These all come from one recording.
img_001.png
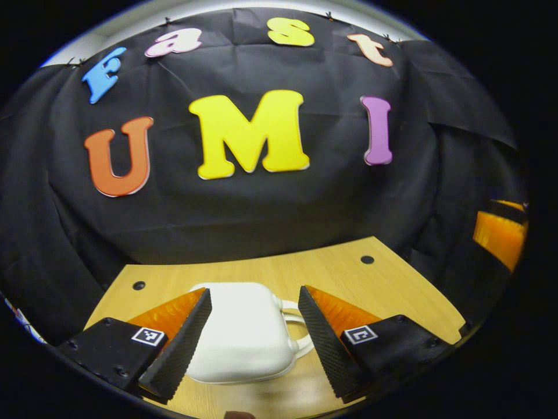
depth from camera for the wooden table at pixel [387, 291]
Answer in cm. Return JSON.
{"answer_cm": 44.3}
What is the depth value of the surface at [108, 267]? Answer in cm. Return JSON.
{"answer_cm": 53.1}
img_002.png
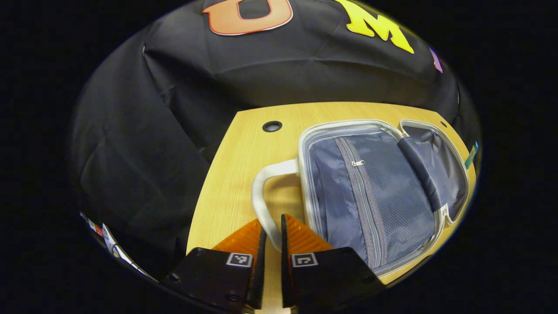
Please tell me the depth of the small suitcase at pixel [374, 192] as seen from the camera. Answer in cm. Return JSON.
{"answer_cm": 15.0}
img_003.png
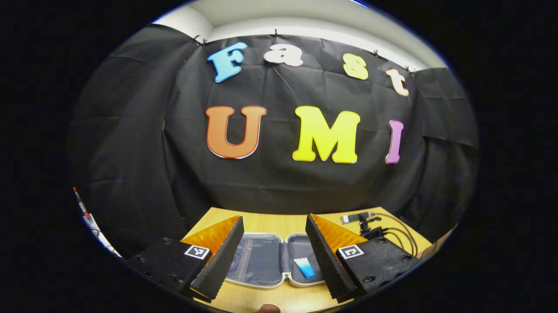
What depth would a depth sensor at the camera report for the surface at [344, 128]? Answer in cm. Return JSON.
{"answer_cm": 60.8}
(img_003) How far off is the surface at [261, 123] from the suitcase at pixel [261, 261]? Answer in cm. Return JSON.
{"answer_cm": 63.7}
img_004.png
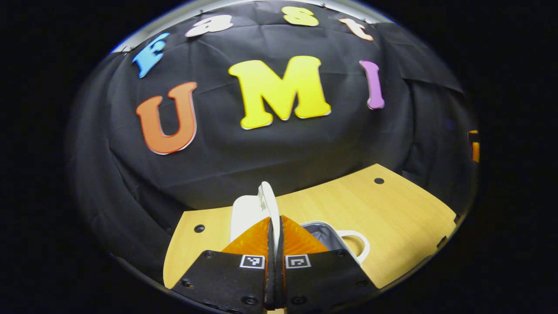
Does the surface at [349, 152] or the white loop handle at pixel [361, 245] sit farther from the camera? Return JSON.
{"answer": "surface at [349, 152]"}
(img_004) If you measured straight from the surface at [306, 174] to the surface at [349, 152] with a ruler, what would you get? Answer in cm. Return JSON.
{"answer_cm": 22.6}
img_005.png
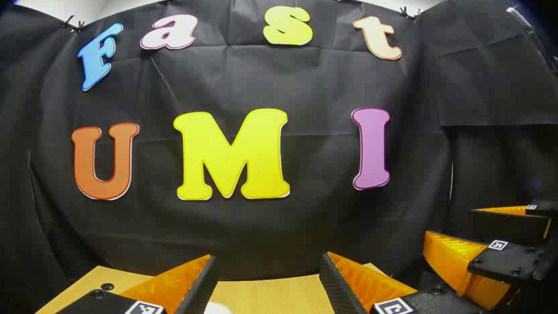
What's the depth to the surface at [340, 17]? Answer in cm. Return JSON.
{"answer_cm": 67.4}
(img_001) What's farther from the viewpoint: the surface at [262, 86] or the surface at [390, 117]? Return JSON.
{"answer": "surface at [390, 117]"}
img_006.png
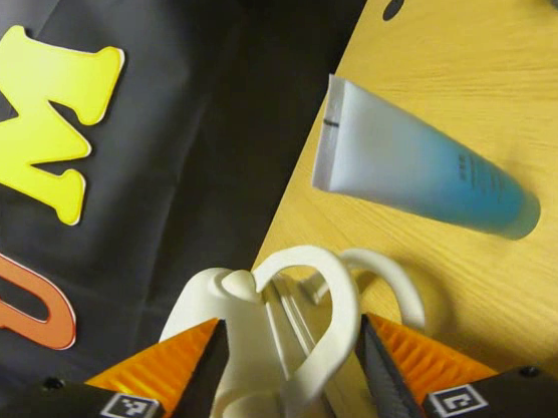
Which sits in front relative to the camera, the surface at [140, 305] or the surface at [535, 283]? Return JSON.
{"answer": "surface at [535, 283]"}
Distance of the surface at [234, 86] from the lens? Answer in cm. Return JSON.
{"answer_cm": 44.9}
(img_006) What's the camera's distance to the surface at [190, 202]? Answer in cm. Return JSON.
{"answer_cm": 50.0}
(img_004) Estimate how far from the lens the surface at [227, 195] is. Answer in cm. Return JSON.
{"answer_cm": 53.0}
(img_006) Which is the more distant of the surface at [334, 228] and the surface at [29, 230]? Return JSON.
{"answer": "surface at [29, 230]"}
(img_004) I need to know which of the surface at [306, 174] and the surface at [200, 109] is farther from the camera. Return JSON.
{"answer": "surface at [306, 174]"}
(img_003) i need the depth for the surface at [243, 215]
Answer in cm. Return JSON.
{"answer_cm": 62.4}
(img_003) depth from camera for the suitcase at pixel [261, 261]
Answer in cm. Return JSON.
{"answer_cm": 31.0}
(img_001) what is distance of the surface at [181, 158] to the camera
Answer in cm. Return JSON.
{"answer_cm": 47.8}
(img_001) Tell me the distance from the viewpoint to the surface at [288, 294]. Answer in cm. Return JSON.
{"answer_cm": 48.4}
